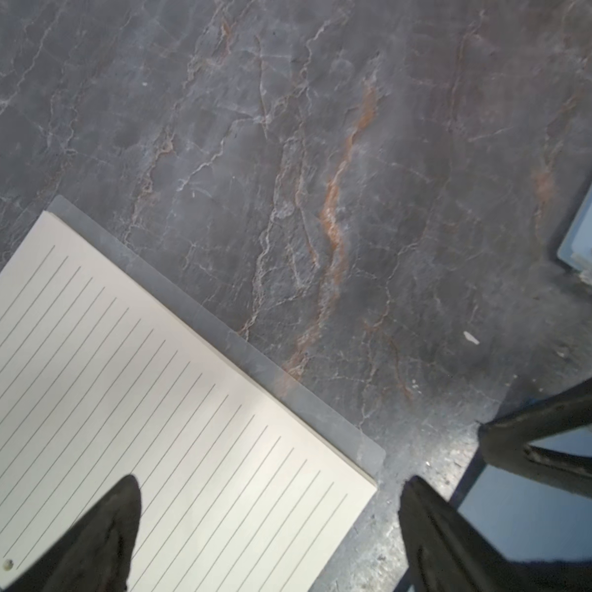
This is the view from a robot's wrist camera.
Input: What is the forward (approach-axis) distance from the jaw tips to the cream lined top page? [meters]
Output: 0.067 m
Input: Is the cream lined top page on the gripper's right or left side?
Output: left
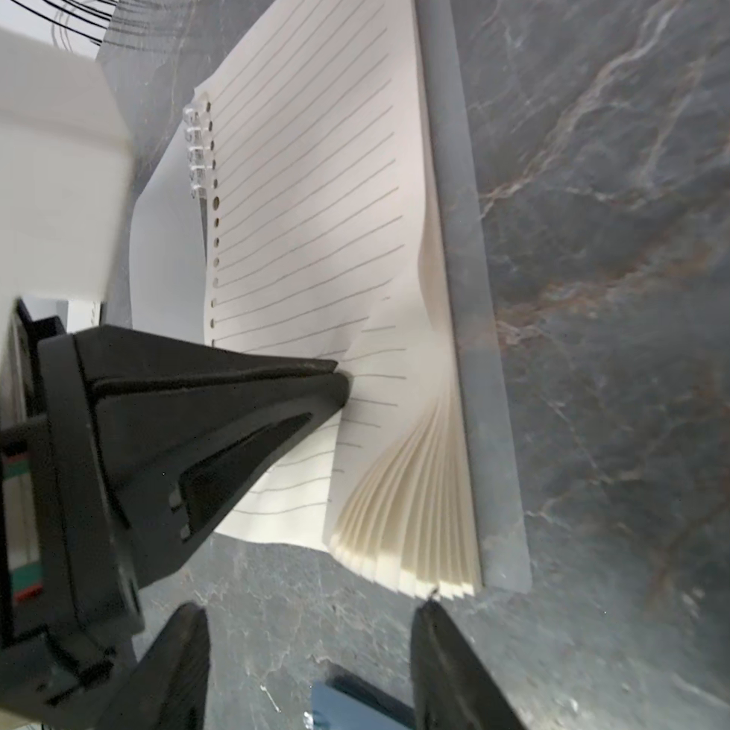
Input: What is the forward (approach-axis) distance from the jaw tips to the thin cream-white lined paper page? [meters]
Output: 0.115 m
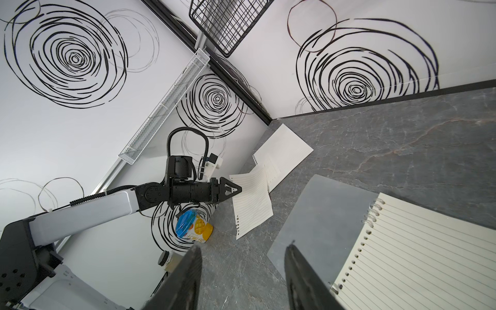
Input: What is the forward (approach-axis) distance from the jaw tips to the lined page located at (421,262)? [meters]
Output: 0.072 m
